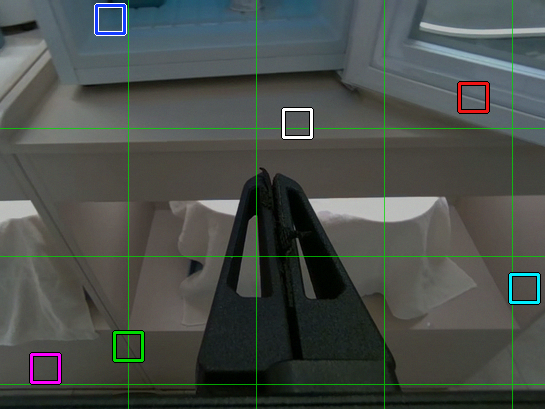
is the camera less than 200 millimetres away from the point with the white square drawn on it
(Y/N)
N
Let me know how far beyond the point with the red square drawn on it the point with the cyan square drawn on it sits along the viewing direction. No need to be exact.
414 millimetres
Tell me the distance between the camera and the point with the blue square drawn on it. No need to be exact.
484 millimetres
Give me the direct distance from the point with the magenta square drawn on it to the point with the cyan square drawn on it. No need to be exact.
1134 millimetres
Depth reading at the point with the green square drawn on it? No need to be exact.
809 millimetres
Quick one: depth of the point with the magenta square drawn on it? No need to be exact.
895 millimetres
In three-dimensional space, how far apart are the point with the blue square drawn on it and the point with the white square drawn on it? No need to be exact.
305 millimetres
